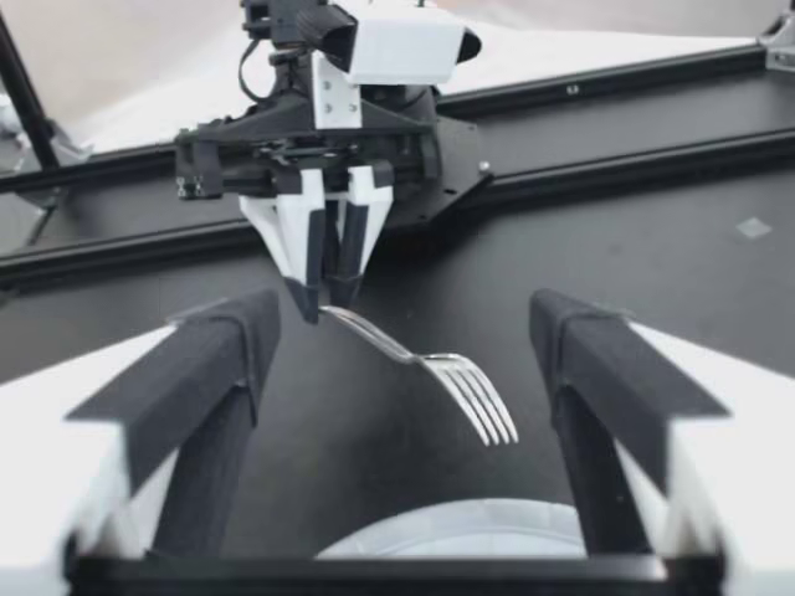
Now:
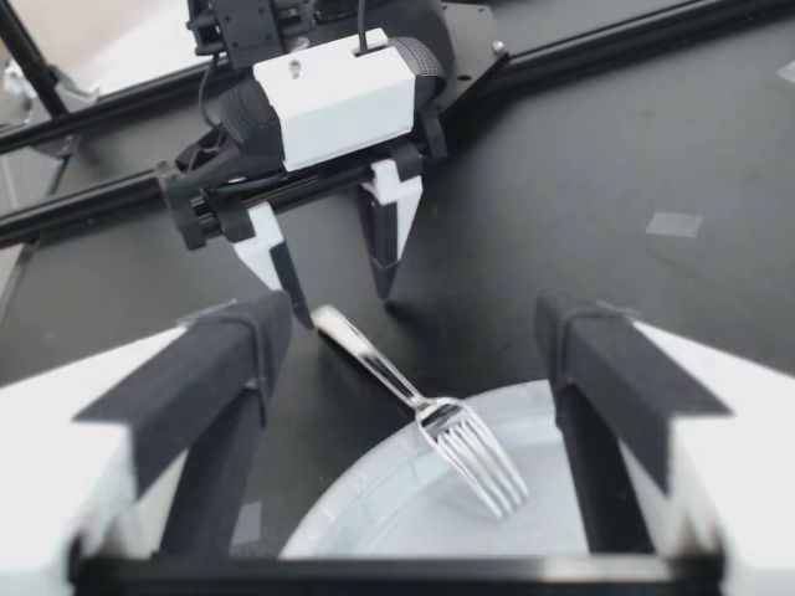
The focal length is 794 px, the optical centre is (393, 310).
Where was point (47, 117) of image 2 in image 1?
[38, 167]
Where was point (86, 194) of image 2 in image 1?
[67, 250]
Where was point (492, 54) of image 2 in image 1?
[477, 172]
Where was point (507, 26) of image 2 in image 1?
[494, 149]
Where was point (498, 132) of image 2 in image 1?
[476, 246]
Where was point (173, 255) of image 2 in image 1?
[146, 322]
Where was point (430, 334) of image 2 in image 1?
[392, 436]
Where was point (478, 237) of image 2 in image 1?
[448, 346]
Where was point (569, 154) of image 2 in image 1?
[540, 277]
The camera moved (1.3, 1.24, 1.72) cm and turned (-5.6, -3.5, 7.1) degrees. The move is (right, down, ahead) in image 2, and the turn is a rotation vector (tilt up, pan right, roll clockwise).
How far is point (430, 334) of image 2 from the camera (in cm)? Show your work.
Same point in image 1: (392, 436)
Lens distortion: small
Without the rotation = (392, 436) rotated by (5.6, 3.5, -7.1) degrees = (451, 354)
Parallax in x = 451 - 430 = 21 px
Pixels from centre = 451 - 393 = 58 px
Depth = (focal length * move right - pixels from centre * move ahead) / parallax = (794 * 1.3 - 58 * 1.72) / 21 = (1032.2 - 99.76) / 21 = 932.44 / 21 = 44.4 cm
